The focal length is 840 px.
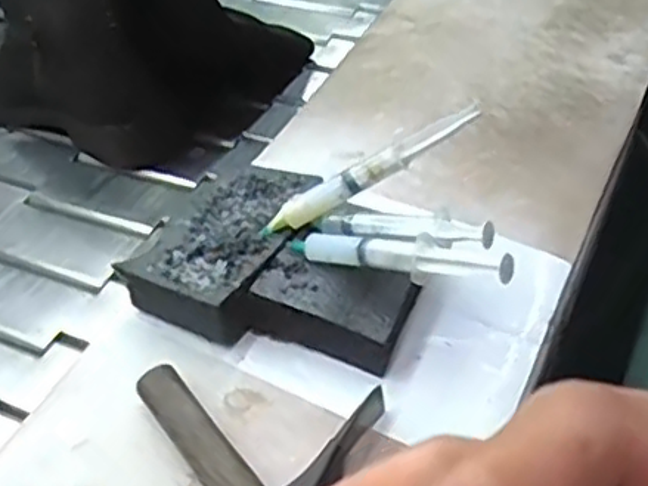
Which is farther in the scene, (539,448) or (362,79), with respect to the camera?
(362,79)

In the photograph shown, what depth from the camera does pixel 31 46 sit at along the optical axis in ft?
2.297

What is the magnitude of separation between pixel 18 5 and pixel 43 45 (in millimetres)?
41

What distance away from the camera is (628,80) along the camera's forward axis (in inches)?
26.76

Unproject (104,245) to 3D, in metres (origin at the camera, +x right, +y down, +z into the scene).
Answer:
(-0.172, 0.002, 0.665)

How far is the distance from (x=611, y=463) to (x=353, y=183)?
1.260 feet

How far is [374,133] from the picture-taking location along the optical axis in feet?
2.130

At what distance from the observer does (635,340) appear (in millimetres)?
1345

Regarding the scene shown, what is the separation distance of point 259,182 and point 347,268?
0.361 ft

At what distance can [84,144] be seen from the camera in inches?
29.56

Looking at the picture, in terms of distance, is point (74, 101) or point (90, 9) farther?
point (74, 101)

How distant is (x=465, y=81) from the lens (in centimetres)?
68.5

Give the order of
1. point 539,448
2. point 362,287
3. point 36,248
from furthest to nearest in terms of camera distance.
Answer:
point 36,248, point 362,287, point 539,448

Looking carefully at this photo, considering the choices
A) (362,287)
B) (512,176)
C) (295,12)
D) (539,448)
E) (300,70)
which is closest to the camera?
(539,448)

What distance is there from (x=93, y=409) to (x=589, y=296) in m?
1.026

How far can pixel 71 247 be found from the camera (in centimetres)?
67.1

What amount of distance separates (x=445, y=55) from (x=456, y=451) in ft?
1.965

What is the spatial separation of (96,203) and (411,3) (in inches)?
13.70

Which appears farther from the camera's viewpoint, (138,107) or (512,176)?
(138,107)

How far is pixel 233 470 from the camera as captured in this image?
0.416m

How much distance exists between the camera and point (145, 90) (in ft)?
2.309

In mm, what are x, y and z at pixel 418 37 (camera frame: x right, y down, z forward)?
(84, -183, 747)

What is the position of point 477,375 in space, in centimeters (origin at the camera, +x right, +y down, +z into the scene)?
(8.8, 7.6, 47.5)
